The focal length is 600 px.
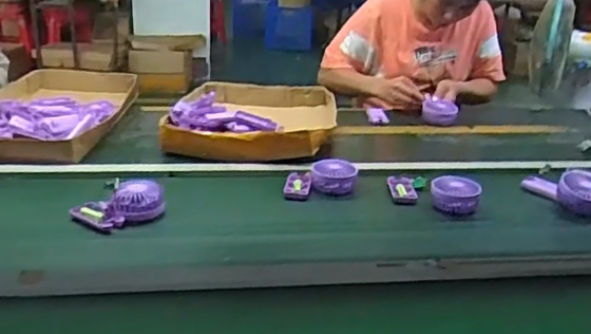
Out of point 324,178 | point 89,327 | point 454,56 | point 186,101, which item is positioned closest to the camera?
point 89,327

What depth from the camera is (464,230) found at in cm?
105.3

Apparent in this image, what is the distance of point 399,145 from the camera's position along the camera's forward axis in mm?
1485

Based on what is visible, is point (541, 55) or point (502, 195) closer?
point (502, 195)

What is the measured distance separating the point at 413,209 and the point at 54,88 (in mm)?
980

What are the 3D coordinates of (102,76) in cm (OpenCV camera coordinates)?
(-49.4, -23.2, 152.8)

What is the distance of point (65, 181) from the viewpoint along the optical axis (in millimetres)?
1139

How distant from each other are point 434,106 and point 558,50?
2.242 ft

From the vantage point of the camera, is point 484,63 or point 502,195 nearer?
point 502,195

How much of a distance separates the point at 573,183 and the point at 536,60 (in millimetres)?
868

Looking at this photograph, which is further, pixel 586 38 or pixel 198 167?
pixel 586 38

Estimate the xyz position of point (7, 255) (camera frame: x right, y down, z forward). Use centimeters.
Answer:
(-42.1, 12.9, 87.2)

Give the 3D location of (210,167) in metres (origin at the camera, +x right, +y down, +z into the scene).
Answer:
(-0.178, 0.001, 1.245)

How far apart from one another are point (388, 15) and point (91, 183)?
95.2 cm

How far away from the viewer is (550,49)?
1.829 metres

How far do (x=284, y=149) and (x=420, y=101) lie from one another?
18.93 inches

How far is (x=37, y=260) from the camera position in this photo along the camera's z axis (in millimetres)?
869

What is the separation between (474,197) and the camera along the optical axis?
1.043 meters

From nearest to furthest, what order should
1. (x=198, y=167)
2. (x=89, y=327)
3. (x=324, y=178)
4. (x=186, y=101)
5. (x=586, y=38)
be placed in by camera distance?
(x=89, y=327) → (x=324, y=178) → (x=198, y=167) → (x=186, y=101) → (x=586, y=38)

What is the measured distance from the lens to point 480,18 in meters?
1.684

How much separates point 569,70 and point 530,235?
96.7cm

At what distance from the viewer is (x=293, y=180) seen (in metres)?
1.130

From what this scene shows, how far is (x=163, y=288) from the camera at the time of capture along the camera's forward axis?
86.8cm
